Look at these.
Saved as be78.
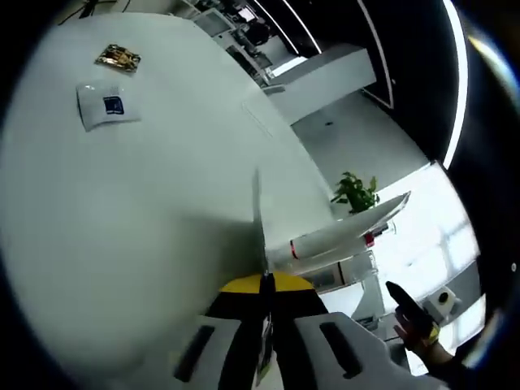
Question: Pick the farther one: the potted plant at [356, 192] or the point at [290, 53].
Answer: point at [290, 53]

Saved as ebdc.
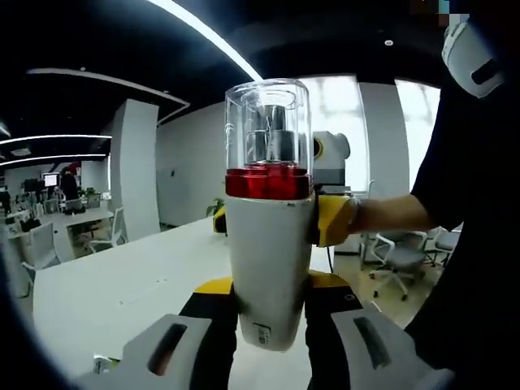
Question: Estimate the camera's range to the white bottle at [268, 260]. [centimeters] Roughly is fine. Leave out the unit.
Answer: 7

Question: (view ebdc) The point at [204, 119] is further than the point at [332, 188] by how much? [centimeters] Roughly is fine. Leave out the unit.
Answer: 283

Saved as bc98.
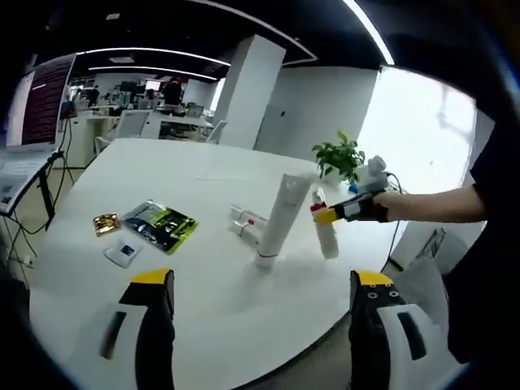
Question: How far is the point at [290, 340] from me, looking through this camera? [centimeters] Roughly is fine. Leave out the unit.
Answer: 19

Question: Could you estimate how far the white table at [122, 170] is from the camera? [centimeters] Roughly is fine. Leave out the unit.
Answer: 45

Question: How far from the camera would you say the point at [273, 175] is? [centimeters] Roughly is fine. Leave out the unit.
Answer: 88

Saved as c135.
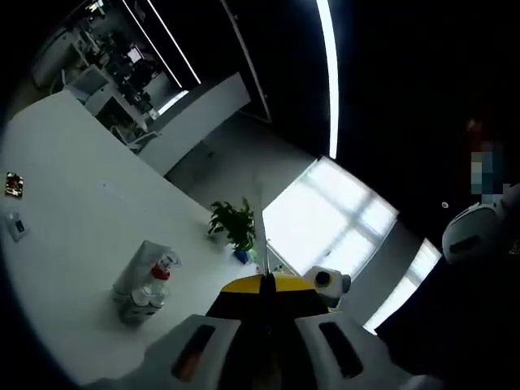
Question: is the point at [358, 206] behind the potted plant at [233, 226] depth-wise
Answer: yes

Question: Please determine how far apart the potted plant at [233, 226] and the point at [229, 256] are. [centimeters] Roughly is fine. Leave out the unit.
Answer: 23

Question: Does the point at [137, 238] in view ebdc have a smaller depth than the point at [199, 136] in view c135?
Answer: yes

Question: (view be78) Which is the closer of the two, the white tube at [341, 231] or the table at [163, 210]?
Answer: table

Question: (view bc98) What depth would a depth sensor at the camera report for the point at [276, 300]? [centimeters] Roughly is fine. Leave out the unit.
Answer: 26

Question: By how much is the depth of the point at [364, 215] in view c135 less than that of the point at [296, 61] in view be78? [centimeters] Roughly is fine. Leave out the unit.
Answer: 215

